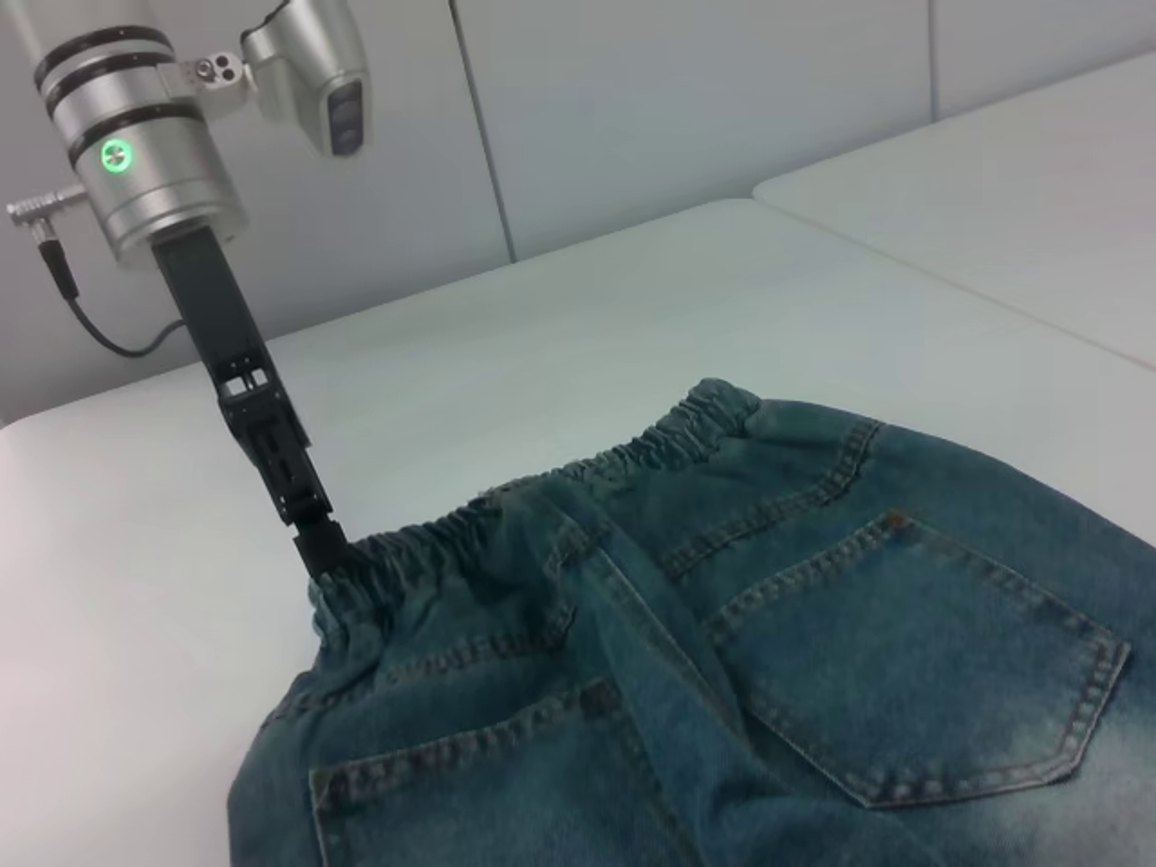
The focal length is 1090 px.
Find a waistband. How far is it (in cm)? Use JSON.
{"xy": [391, 564], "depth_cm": 48.0}
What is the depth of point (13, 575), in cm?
58.5
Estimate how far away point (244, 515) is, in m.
0.591
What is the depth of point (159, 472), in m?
0.660
